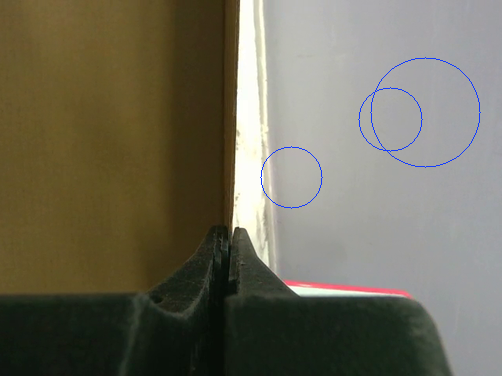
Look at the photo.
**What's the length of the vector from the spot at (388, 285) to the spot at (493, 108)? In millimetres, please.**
303 mm

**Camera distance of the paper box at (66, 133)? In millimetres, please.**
215 mm

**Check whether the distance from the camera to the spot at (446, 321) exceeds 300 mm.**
yes

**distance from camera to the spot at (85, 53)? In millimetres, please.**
205 mm

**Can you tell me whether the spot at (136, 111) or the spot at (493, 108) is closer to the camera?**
the spot at (136, 111)

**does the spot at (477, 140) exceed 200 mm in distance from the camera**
yes

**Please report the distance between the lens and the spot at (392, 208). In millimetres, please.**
519 mm

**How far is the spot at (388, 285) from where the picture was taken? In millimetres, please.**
561 mm

